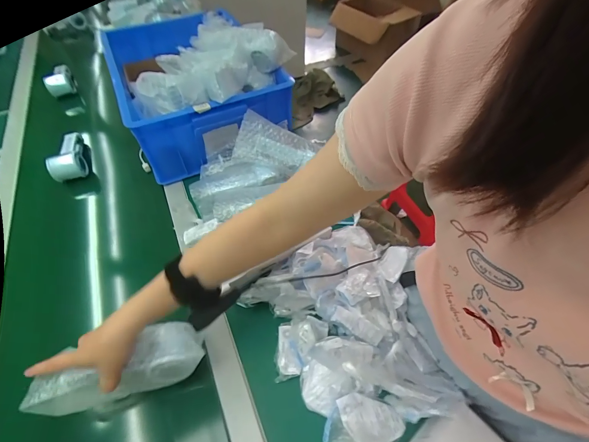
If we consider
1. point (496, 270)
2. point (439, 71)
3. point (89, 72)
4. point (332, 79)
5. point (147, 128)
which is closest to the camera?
point (439, 71)

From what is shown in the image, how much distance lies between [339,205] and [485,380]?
0.23 meters

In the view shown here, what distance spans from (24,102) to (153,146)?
1.758ft

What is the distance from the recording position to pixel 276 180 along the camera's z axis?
0.61 m

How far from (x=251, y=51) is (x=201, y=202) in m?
0.34

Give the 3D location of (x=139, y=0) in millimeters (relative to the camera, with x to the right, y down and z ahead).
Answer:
(-474, -676, 918)

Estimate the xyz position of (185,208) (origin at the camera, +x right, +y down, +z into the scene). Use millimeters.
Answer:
(-204, -23, 561)

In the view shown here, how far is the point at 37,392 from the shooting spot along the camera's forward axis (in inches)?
13.90

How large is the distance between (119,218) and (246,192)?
4.221 feet

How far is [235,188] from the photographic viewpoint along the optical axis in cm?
59.8

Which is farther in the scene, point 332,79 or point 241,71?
point 332,79

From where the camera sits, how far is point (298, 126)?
1984 millimetres

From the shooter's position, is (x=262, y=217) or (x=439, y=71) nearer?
(x=439, y=71)

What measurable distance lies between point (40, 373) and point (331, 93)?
2298 millimetres

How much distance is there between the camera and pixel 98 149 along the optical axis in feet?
4.39

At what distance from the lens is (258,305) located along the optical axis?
49.9 centimetres

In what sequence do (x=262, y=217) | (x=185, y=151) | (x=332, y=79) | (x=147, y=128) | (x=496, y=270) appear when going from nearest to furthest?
(x=496, y=270) < (x=262, y=217) < (x=147, y=128) < (x=185, y=151) < (x=332, y=79)

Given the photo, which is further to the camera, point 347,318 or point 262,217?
point 347,318

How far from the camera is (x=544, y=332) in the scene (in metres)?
0.19

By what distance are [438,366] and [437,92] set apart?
0.40m

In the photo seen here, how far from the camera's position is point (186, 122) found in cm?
56.6

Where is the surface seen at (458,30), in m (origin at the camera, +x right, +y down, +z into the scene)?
(0.091, -0.106, 0.167)

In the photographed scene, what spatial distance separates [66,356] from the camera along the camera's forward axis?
36.2 cm
